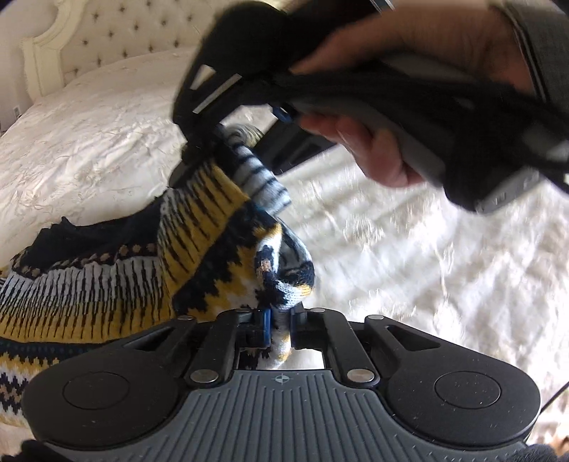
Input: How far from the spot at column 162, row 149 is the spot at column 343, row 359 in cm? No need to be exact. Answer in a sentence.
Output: That's roughly 52 centimetres.
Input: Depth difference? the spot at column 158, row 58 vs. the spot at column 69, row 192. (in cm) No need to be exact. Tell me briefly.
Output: About 71 centimetres.
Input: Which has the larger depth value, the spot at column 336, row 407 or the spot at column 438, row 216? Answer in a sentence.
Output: The spot at column 438, row 216 is the more distant one.
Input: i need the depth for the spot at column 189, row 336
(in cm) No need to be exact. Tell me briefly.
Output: Looks like 8 centimetres.
